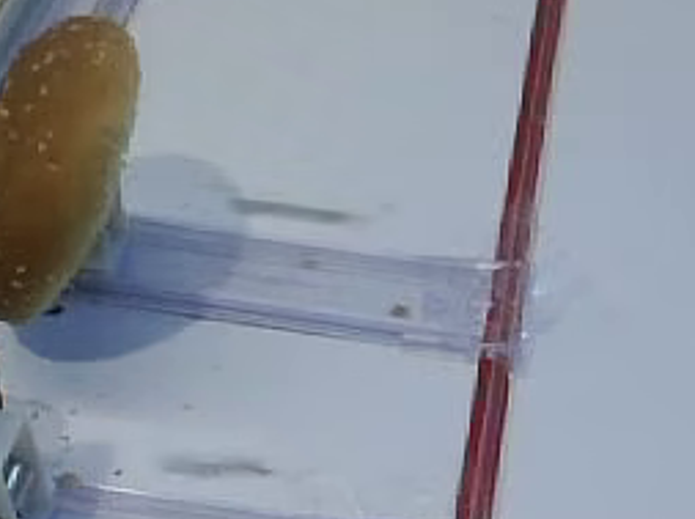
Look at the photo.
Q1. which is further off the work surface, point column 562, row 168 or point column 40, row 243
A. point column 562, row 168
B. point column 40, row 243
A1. B.

